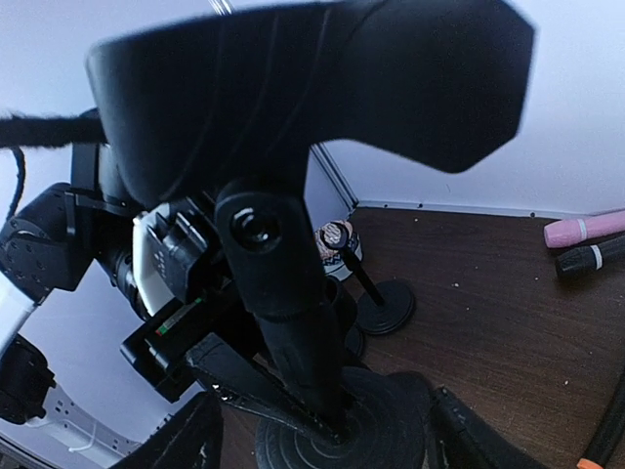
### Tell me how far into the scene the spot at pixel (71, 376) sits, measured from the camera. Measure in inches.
19.6 inches.

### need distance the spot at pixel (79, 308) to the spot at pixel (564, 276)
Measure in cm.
83.1 centimetres.

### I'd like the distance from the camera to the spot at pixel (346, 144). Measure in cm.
76.6 centimetres.

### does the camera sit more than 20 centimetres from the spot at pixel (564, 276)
Yes.

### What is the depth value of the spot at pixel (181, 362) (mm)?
133 millimetres.

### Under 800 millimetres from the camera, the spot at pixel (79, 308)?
Yes.

